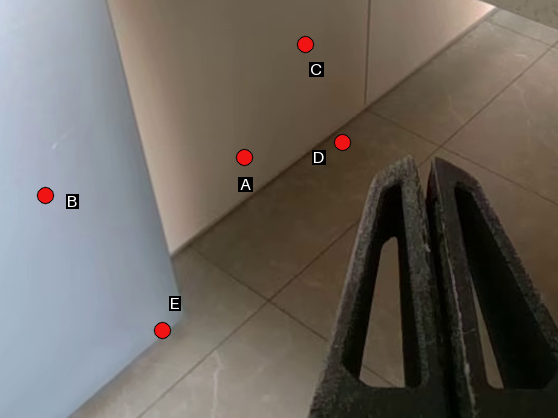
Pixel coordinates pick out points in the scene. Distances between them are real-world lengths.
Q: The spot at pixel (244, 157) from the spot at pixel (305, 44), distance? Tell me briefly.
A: Roughly 0.24 m in a straight line.
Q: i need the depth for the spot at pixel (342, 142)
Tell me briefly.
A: It's roughly 1.61 m from the lens.
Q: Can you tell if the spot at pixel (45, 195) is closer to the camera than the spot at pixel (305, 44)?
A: Yes.
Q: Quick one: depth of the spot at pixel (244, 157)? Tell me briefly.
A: It's about 1.32 m away.
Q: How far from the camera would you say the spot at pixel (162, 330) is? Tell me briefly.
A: Depth: 1.24 m.
